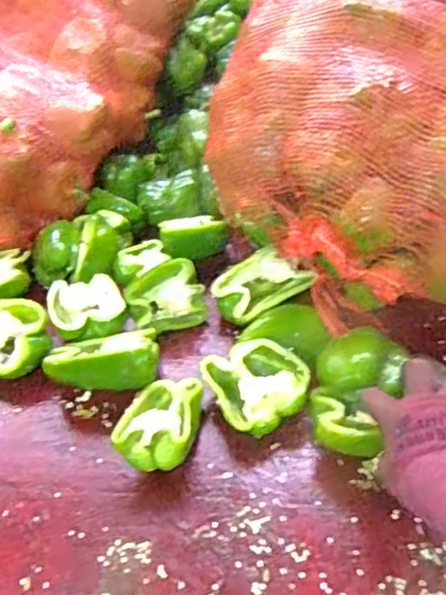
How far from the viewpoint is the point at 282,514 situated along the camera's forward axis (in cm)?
54.4

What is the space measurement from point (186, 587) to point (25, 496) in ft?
0.597

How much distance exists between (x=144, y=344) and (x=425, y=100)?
377 mm

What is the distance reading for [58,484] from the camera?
589 millimetres

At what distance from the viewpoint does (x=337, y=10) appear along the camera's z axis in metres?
0.655

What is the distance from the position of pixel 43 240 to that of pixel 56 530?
389 millimetres

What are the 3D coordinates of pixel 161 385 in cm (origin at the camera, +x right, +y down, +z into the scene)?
(-6.2, 8.9, 61.9)

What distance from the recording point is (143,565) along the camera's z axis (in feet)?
1.697

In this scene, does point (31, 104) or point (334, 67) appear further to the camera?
point (31, 104)

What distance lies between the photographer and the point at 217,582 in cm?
50.4

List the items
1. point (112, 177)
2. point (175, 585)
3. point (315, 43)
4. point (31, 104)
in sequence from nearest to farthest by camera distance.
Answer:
point (175, 585)
point (315, 43)
point (31, 104)
point (112, 177)

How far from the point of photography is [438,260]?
617 mm

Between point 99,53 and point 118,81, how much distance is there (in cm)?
5.2

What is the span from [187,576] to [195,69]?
2.543ft

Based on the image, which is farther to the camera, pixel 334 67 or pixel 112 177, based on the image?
pixel 112 177

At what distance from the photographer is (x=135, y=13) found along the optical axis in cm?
88.3

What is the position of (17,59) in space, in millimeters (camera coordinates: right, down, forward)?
(-293, -340, 852)

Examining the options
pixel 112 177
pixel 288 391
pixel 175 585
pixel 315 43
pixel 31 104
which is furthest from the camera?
pixel 112 177

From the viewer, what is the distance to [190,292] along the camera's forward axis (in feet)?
2.372

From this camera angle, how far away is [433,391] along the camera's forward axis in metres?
0.498

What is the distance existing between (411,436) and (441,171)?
270 mm

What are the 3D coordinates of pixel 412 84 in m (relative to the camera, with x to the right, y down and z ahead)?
(0.192, -0.216, 0.614)

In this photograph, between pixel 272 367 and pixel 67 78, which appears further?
pixel 67 78
